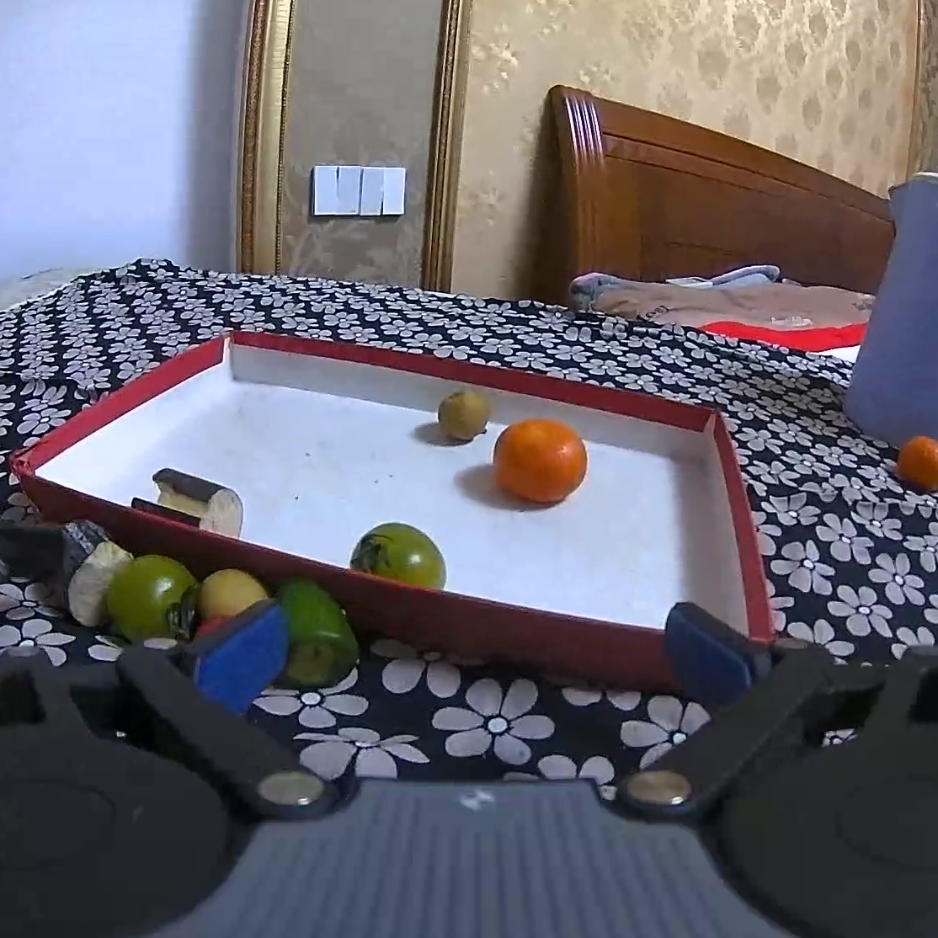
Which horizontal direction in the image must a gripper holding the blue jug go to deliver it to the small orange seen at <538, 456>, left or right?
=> left
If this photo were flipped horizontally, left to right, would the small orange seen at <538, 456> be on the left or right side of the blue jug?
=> right
